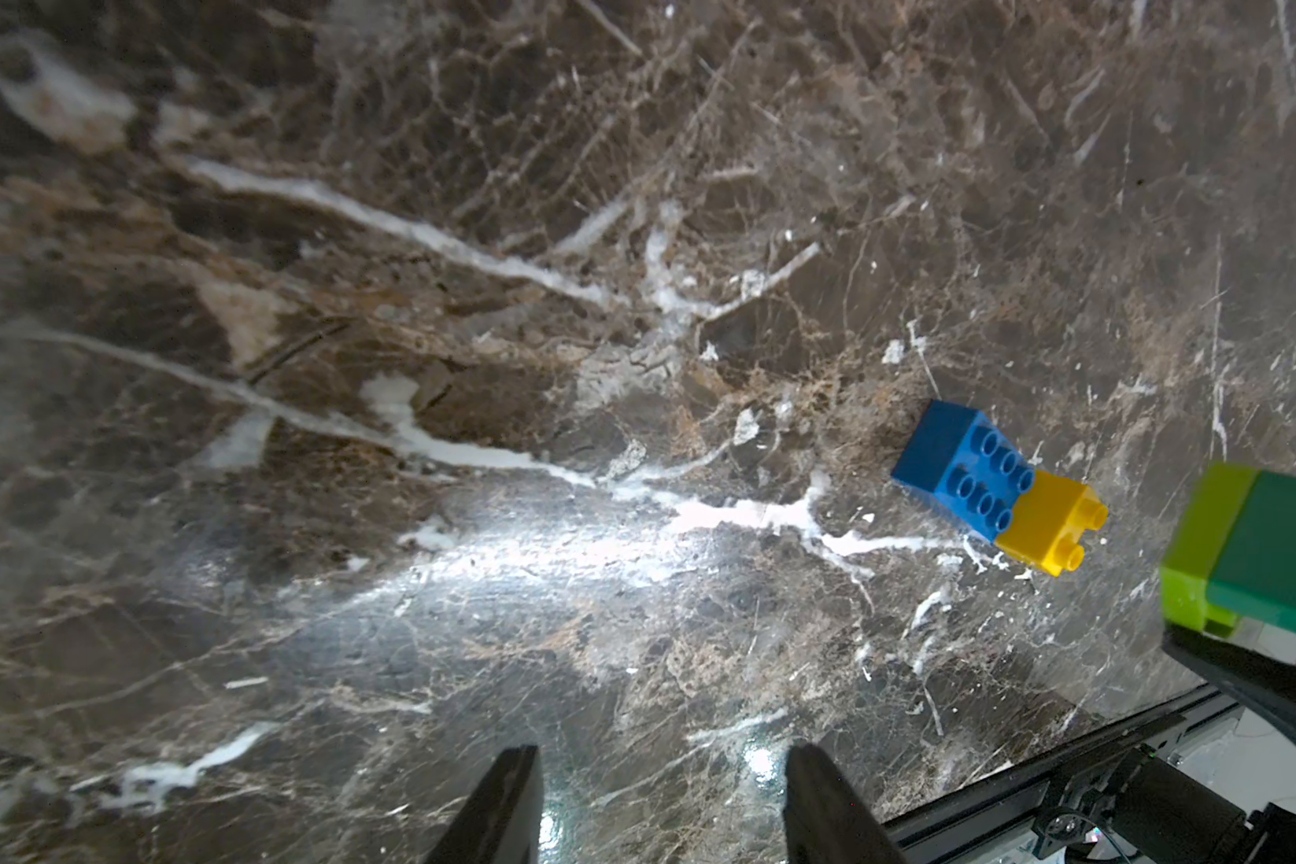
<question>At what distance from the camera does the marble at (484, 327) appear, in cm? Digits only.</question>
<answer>12.1</answer>
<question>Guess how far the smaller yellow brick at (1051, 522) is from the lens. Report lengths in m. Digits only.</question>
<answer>0.198</answer>
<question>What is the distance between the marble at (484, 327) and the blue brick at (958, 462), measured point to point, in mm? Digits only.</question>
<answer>163</answer>
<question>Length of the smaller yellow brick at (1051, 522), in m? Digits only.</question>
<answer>0.034</answer>
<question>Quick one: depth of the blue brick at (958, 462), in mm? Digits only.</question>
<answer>188</answer>
